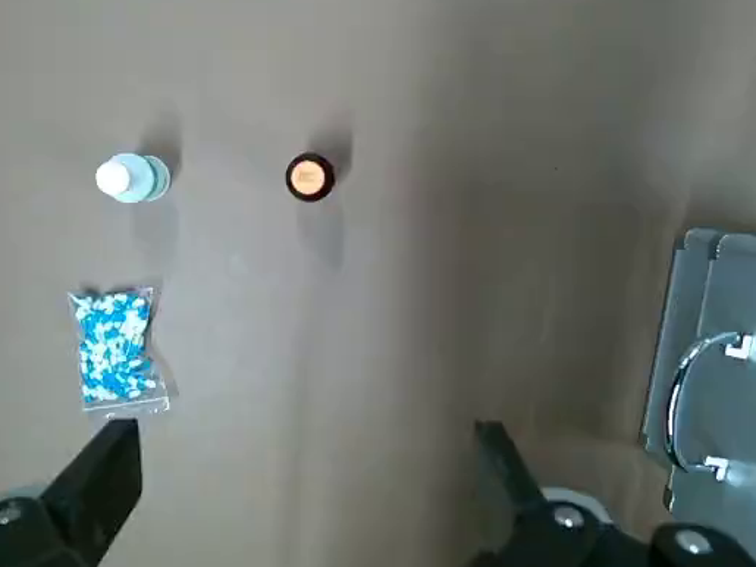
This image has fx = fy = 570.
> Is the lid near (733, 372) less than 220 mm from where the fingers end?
Nope
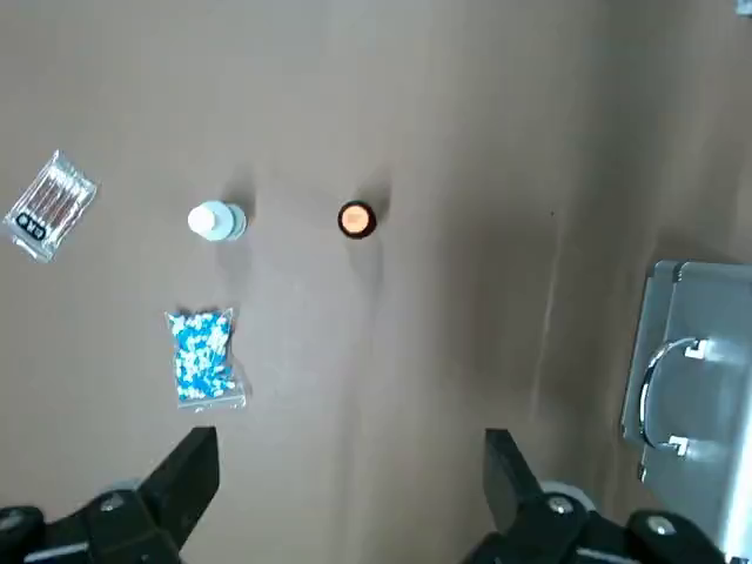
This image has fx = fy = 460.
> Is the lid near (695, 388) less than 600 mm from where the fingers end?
Yep
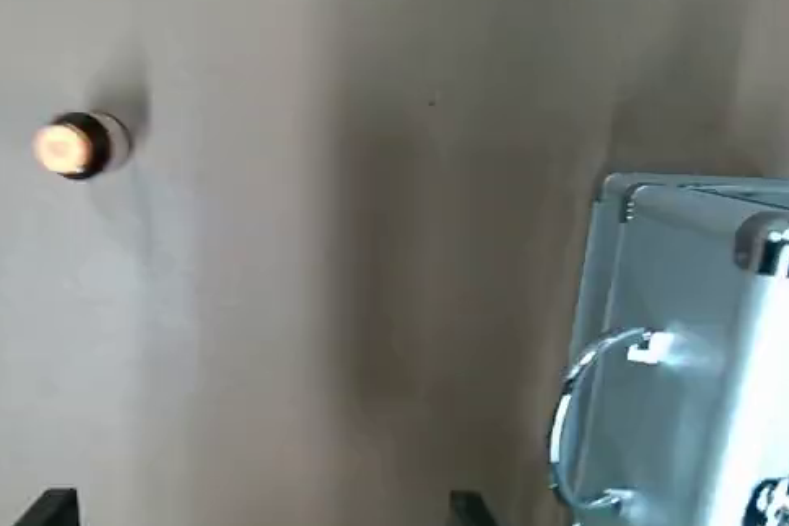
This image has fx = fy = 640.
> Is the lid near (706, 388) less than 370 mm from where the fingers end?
Yep
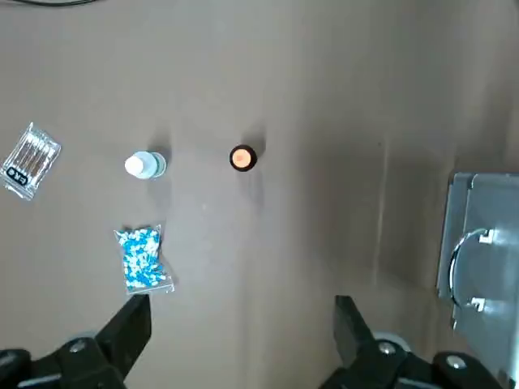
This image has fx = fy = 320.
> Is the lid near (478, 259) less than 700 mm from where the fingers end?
Yep
